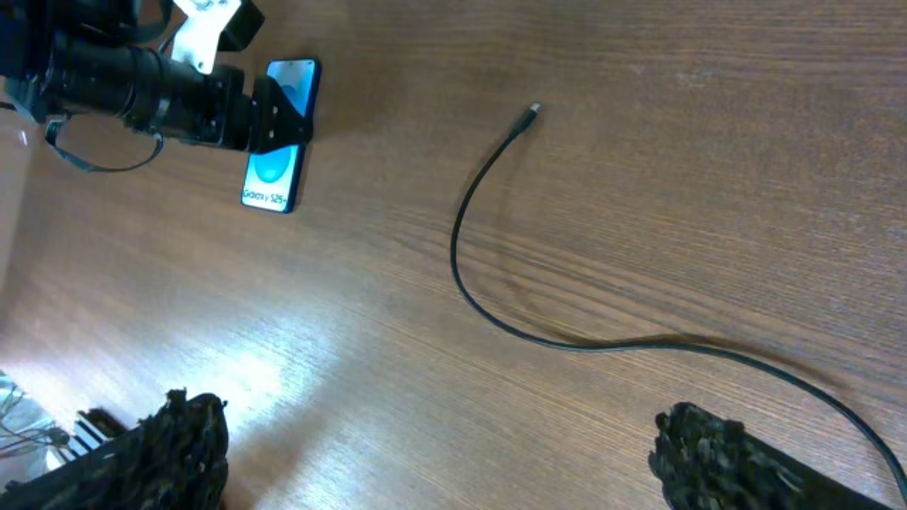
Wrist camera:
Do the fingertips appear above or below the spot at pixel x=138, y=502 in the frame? Above
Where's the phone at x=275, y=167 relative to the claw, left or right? left
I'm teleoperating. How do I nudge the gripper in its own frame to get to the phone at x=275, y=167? Left by 0.182 meters, then down by 0.045 meters, then forward by 0.395 meters
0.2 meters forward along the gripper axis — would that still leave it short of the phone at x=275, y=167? Yep
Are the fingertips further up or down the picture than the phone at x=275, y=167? Down
